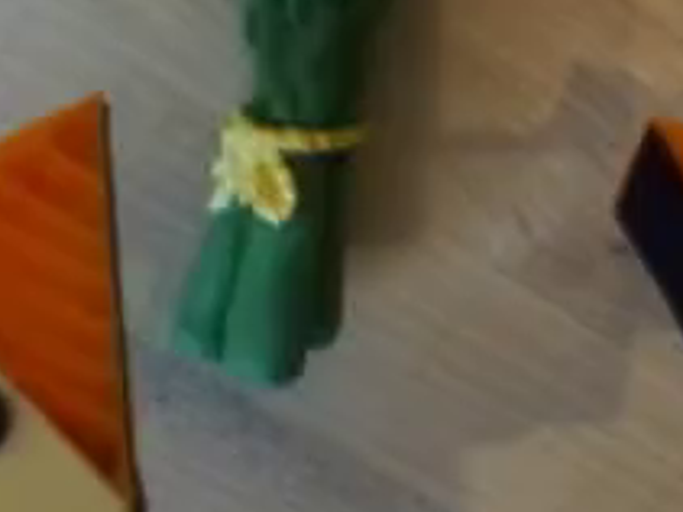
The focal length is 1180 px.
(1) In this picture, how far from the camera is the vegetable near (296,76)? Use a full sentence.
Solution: Seen from the camera, the vegetable near (296,76) lies at a depth of 19.2 centimetres.
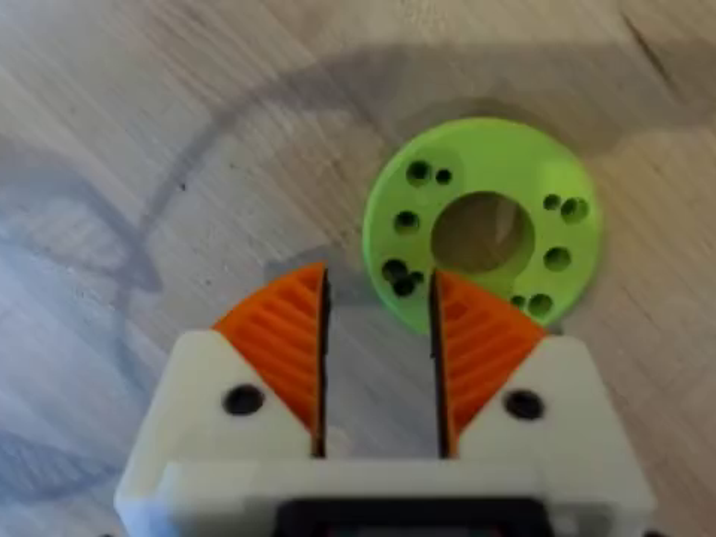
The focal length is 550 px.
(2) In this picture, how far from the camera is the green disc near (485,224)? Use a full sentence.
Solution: Seen from the camera, the green disc near (485,224) lies at a depth of 21.6 centimetres.
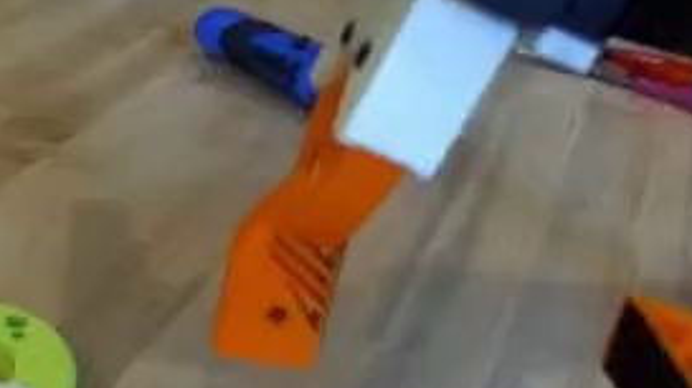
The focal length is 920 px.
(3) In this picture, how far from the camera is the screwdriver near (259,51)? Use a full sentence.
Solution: Seen from the camera, the screwdriver near (259,51) lies at a depth of 66.8 centimetres.
